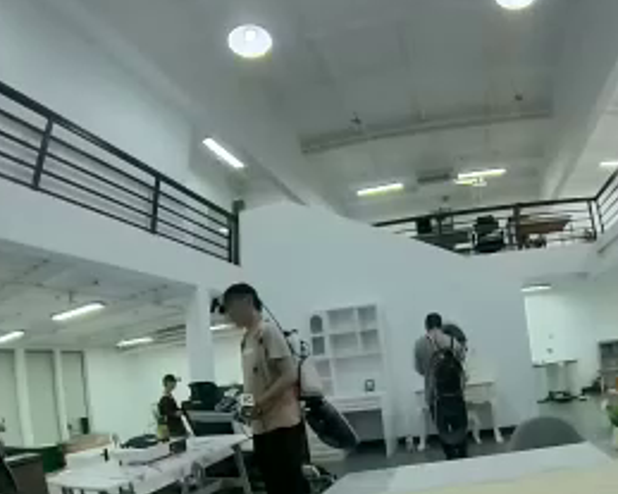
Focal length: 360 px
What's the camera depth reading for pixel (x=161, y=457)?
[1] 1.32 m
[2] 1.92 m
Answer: 2
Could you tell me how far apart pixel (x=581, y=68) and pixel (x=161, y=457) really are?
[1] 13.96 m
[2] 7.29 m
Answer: 2
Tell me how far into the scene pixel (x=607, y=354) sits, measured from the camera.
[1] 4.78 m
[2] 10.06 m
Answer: 1
